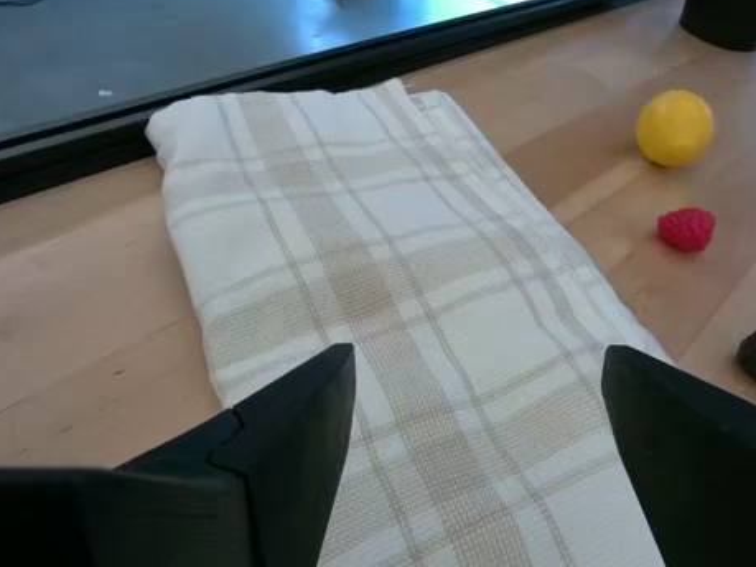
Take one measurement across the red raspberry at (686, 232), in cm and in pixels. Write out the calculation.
Real size ≈ 2.3 cm
Opposite edges: (686, 208), (686, 251)
Size in the image = 251 - 208 = 43 px
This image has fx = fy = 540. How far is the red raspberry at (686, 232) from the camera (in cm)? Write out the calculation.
Distance from the camera = focal length · real size / size in the image = 540 · 2.3 / 43 = 28.9 cm
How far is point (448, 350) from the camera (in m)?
0.214
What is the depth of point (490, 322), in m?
0.225
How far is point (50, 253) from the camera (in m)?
0.226
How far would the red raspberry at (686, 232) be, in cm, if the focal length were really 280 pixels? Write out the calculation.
Distance from the camera = focal length · real size / size in the image = 280 · 2.3 / 43 = 15.0 cm
